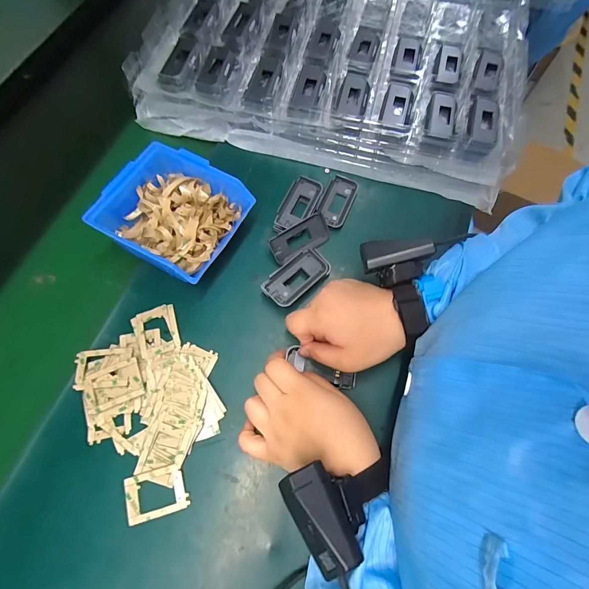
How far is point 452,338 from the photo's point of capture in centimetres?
23.8

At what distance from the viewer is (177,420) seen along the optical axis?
0.333m

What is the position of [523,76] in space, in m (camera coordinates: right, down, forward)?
(0.309, -0.293, 0.420)

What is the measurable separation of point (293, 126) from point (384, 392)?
347 millimetres

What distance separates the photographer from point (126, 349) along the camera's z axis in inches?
14.12

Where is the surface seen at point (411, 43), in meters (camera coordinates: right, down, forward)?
(0.168, -0.358, 0.454)

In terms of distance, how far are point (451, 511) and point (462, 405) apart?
0.060m

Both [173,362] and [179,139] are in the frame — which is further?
[179,139]

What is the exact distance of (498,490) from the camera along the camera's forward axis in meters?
0.170

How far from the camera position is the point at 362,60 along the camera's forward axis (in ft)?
1.431

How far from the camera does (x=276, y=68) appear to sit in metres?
0.438

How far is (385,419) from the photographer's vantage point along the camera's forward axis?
1.120ft

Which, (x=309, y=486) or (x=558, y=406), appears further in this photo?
(x=309, y=486)

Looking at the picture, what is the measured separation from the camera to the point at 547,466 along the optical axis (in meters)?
0.160

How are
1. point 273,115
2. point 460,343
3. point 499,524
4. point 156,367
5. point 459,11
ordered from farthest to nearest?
point 459,11 → point 273,115 → point 156,367 → point 460,343 → point 499,524

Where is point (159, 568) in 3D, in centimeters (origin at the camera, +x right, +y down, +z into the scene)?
(-11.6, 23.7, 29.8)

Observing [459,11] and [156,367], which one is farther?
[459,11]

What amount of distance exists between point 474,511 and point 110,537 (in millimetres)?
310

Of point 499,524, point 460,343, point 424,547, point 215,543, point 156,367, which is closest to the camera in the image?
point 499,524

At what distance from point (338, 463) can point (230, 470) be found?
4.58 inches

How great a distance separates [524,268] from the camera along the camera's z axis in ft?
0.724

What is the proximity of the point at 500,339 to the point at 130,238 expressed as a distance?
0.375m

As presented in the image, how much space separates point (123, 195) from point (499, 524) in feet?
1.428
